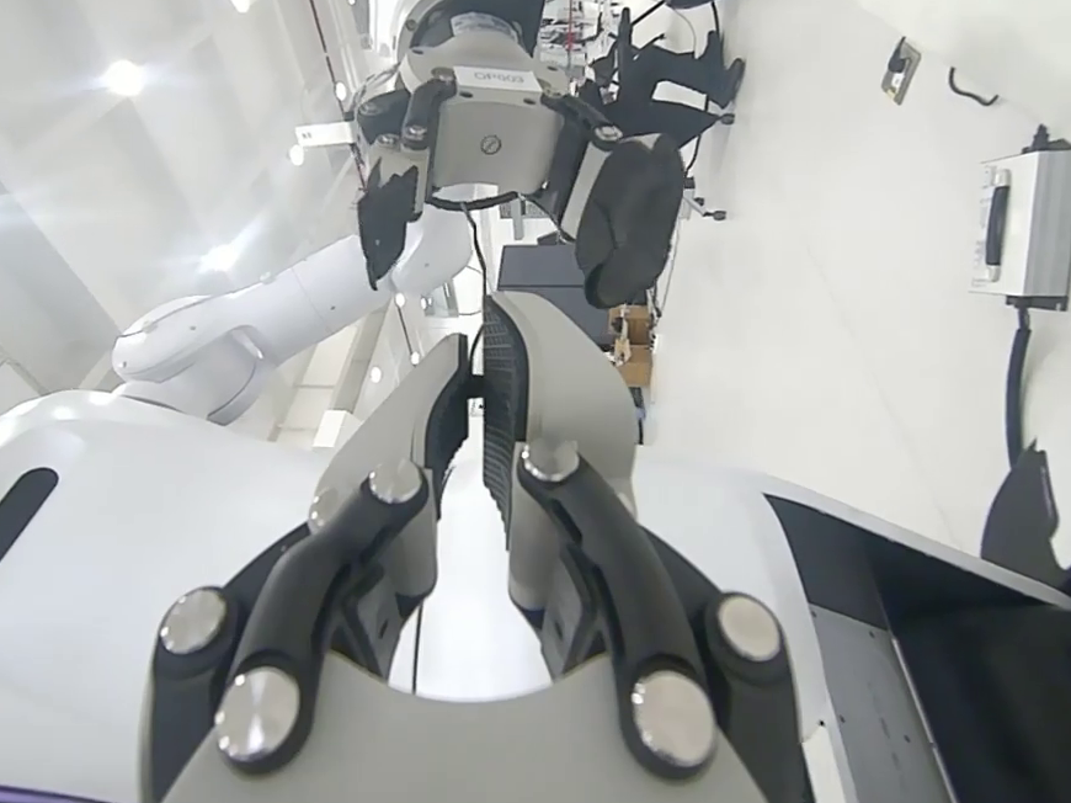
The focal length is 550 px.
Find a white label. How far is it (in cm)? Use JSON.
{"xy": [473, 76], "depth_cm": 22.4}
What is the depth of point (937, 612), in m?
0.473
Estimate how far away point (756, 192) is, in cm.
234.3
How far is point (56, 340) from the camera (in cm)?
476.8
